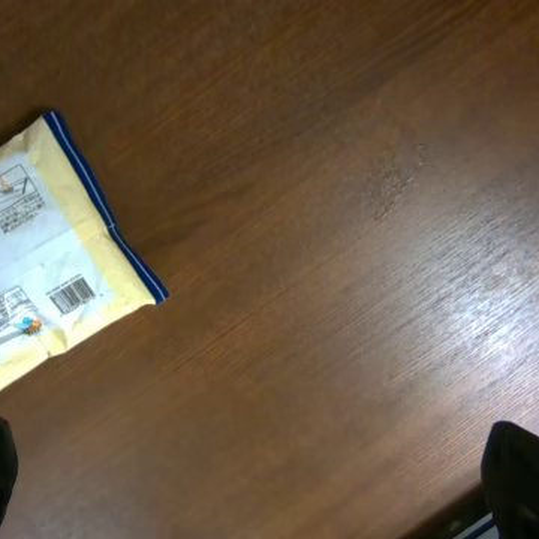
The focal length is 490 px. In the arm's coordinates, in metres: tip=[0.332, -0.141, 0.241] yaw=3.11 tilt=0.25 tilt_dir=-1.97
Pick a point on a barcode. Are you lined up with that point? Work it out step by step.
Barcode: at (74, 294)
Where the gripper would land: (215, 250)
Offset right in the picture ~ -0.091 m
Offset up in the picture ~ -0.024 m
Picture right, in the arm's axes = (cos(yaw), sin(yaw)) = (cos(3.11), sin(3.11)) = (-1.000, 0.032)
Picture up, in the arm's axes = (-sin(yaw), cos(yaw)) = (-0.032, -1.000)
Move = offset right * picture right + offset up * picture up = -0.091 * (-1.000, 0.032) + (-0.024) * (-0.032, -1.000) = (0.092, 0.021) m
New position = tip + move = (0.332, -0.141) + (0.092, 0.021) = (0.424, -0.120) m
Distance to move = sqrt(0.092**2 + 0.021**2) = 0.094 m
Lined up (within 0.02 m)? 0.094 >= 0.02, so no
